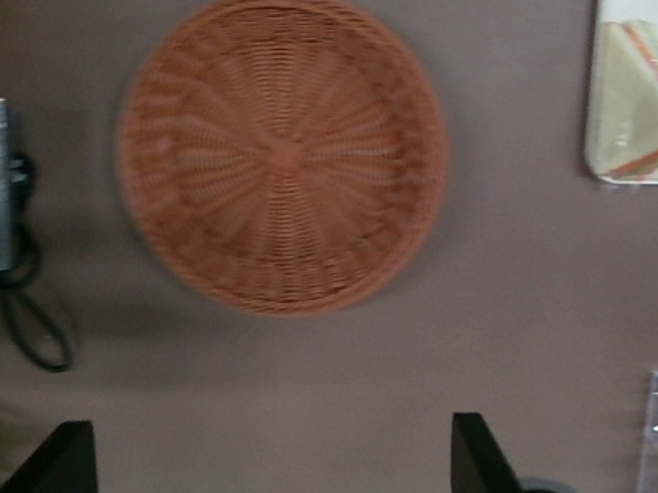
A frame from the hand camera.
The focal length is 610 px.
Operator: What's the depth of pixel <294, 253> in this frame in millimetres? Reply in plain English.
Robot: The z-distance from the camera to pixel <294, 253> is 606 millimeters.
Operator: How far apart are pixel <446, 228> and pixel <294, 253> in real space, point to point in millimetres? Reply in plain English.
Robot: The real-world distance between pixel <446, 228> and pixel <294, 253> is approximately 154 millimeters.
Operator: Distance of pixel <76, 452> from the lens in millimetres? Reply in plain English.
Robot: The scene depth at pixel <76, 452> is 137 millimeters.
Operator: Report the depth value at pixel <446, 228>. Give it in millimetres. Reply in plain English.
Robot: The camera is separated from pixel <446, 228> by 604 millimeters.
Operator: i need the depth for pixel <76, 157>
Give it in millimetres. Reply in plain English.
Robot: The distance from the camera to pixel <76, 157> comes out to 606 millimeters.
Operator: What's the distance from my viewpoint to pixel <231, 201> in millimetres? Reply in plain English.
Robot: Relative to the camera, pixel <231, 201> sits at a depth of 597 millimeters.
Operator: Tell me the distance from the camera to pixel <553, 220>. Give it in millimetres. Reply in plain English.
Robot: The z-distance from the camera to pixel <553, 220> is 597 millimeters.
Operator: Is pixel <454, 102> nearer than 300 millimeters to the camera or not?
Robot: no
